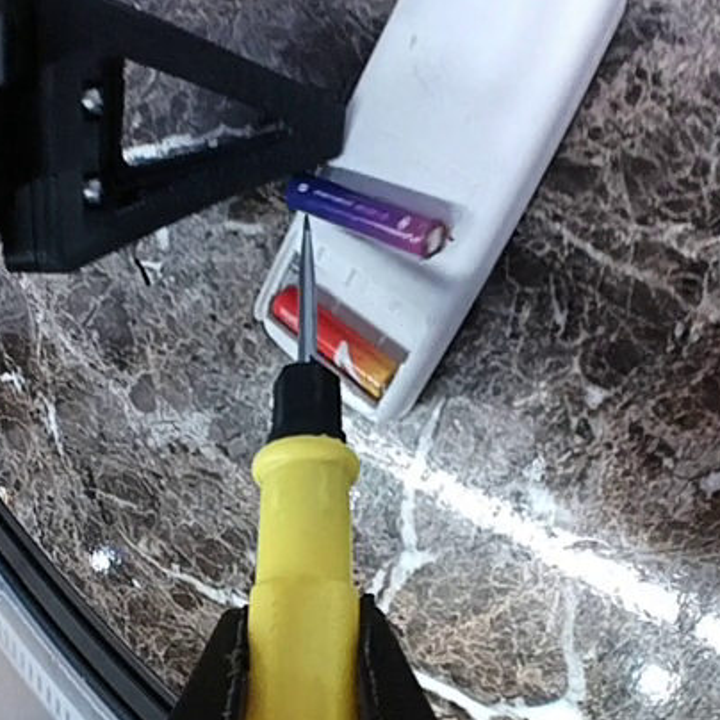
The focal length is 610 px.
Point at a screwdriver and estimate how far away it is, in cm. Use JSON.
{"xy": [303, 617], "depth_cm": 8.0}
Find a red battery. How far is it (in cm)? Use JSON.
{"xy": [343, 346], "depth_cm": 15.8}
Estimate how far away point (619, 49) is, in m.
0.125
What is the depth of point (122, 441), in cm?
24.7
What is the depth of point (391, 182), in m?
0.146
